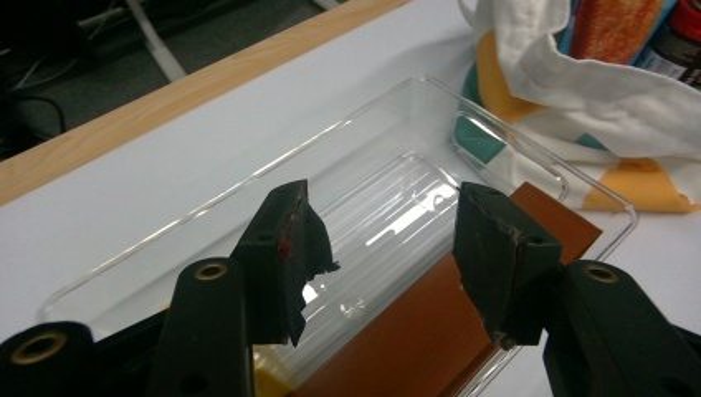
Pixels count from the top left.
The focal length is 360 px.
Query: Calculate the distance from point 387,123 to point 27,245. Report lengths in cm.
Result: The distance is about 31.4cm.
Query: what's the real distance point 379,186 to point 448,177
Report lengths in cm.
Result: My estimate is 5.7cm.
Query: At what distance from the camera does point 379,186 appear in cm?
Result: Somewhere near 29.4cm.
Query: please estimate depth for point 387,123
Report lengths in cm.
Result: Depth: 33.3cm.
